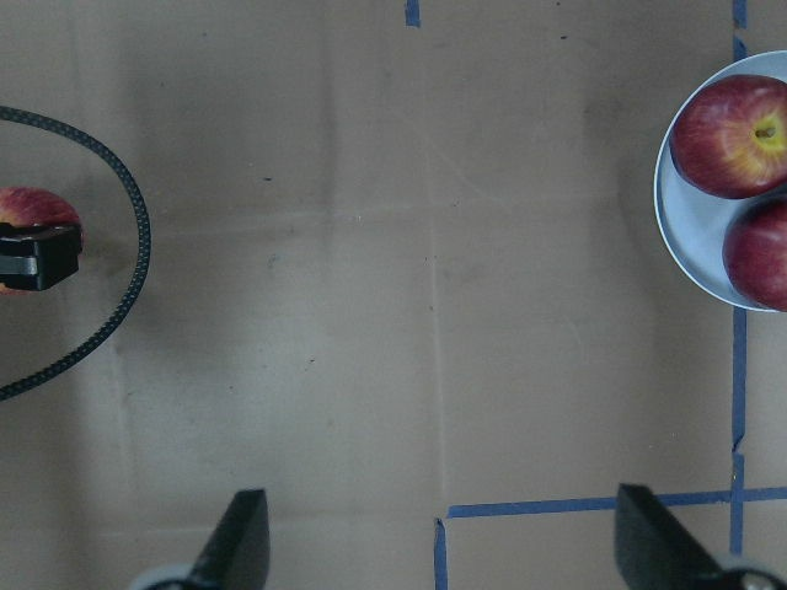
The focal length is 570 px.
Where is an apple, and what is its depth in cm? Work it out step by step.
Position in the image: (728, 138)
Opposite edges: (727, 76), (727, 198)
Size in pixels = 198 - 76 = 122 px
True size ≈ 7.7 cm
Distance from the camera = focal length · true size / size in pixels = 570 · 7.7 / 122 = 36.0 cm
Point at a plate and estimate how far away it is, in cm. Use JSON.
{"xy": [692, 218], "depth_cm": 41.7}
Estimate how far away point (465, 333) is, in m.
0.438
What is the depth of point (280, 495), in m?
0.452
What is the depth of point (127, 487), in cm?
45.3
